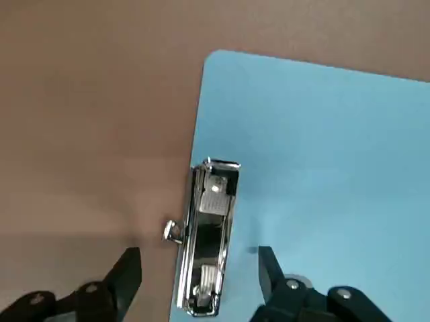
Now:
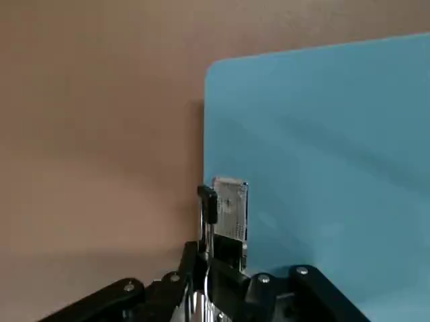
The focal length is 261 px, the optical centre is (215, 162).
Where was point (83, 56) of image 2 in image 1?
[65, 99]
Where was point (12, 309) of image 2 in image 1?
out of view
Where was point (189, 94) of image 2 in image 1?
[179, 153]
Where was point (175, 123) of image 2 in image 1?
[160, 182]
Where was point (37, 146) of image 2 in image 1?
[3, 191]
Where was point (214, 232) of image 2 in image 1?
moved
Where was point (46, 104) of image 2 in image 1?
[17, 146]
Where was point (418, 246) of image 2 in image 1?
out of view
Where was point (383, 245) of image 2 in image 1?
out of view
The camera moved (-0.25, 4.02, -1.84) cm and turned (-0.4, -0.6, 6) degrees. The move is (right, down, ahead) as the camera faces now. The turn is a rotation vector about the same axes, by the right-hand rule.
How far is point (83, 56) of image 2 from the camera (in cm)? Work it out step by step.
Same point in image 1: (65, 99)
Lens distortion: small
Without the rotation = (65, 99) rotated by (0.4, 0.6, -6) degrees = (63, 113)
Disparity in y = 113 - 56 = 57 px
Pixels from centre = 113 - 162 = -49 px
Depth = (focal length * move down - pixels from centre * move ahead) / disparity = (261 * 4.02 - (-49) * (-1.84)) / 57 = (1049.22 - 90.16) / 57 = 959.06 / 57 = 16.8 cm
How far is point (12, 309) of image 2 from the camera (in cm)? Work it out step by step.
Same point in image 1: out of view, so can't triangulate
Estimated depth ~ 19.0 cm
